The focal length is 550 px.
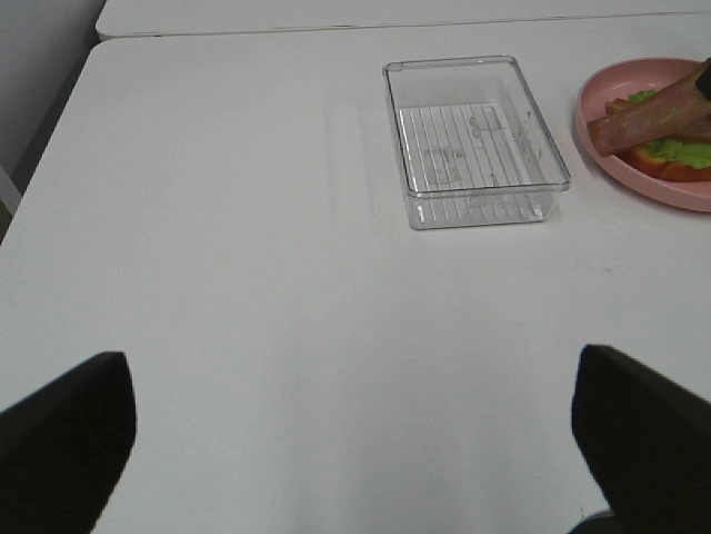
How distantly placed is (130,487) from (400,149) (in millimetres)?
331

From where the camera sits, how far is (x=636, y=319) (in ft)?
1.345

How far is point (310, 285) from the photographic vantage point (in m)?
0.434

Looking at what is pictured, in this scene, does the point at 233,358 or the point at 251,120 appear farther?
the point at 251,120

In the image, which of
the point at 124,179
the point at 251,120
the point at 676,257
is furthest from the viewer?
the point at 251,120

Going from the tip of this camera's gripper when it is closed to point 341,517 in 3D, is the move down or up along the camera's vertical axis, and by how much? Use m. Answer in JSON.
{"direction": "down", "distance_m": 0.128}

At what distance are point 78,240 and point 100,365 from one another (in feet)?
1.326

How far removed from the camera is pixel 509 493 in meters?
0.329

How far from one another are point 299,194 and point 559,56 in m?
0.366

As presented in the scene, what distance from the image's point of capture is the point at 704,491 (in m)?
0.081

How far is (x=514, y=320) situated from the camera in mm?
411

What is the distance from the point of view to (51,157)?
53.5cm

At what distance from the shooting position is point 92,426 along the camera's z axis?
102 mm

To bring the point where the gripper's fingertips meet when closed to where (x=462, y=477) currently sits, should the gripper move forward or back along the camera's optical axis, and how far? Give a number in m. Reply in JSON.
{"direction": "forward", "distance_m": 0.215}

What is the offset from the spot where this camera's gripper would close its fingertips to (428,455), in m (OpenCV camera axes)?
(0.047, 0.101, 0.224)

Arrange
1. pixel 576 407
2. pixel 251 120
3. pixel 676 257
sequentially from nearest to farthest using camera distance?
pixel 576 407 → pixel 676 257 → pixel 251 120

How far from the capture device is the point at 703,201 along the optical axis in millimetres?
458

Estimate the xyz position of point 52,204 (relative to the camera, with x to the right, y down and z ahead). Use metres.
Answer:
(-0.269, -0.034, 0.495)

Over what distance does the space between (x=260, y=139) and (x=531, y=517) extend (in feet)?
1.317

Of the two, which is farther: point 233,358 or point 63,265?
point 63,265

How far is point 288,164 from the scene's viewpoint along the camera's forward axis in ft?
1.733

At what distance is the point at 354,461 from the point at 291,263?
0.548 feet

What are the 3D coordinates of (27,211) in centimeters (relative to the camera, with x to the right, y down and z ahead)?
(-28.8, -2.7, 48.9)

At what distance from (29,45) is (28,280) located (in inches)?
12.12

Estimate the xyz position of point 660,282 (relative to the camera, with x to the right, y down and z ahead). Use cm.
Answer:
(24.0, 3.1, 43.3)

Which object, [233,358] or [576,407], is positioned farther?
[233,358]

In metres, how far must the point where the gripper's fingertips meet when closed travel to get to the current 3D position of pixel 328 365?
0.272
